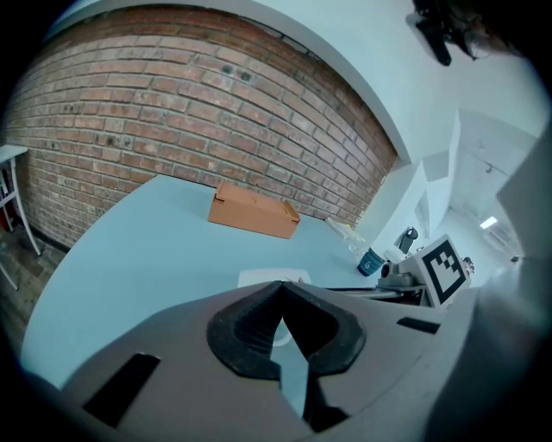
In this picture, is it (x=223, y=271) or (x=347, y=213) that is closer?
(x=223, y=271)

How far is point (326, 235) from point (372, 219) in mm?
535

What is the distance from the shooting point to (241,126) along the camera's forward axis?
39.9cm

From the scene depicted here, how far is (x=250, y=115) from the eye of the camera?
0.39m

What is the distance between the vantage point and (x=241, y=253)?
0.26m

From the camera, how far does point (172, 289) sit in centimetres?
13.9

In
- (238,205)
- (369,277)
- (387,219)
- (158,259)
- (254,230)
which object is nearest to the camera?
(158,259)

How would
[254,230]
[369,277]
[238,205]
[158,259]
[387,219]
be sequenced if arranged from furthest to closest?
[387,219]
[369,277]
[254,230]
[238,205]
[158,259]

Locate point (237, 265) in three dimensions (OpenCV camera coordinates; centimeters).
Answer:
(-7.5, 8.7, 23.3)

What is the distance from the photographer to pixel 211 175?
0.46 metres

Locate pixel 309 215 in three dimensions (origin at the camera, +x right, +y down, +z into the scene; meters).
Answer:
(0.181, -0.024, 0.723)

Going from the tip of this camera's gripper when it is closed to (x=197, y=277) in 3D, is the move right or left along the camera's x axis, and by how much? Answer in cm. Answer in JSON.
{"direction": "left", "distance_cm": 13.3}

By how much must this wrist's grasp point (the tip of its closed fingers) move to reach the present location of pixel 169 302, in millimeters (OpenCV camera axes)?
(-148, 54, 12)

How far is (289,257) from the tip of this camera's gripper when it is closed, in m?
0.22

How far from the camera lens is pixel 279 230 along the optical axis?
36.9 centimetres

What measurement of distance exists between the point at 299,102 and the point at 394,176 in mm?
825

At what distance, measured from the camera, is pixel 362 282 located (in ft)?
1.16

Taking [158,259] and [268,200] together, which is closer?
[158,259]

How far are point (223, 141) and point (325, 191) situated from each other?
536mm

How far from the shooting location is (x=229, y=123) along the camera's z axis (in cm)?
37.9

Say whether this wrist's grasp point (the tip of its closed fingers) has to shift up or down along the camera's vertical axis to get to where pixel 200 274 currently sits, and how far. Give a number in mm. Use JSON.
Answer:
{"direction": "down", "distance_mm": 35}

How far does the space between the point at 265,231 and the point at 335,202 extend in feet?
1.80

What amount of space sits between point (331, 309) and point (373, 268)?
0.45 metres

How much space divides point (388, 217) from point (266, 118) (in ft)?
3.06

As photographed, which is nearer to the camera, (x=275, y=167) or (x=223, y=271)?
(x=223, y=271)

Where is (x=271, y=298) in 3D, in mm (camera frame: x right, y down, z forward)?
(-4, 58, 86)

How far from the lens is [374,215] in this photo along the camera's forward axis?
0.81 m
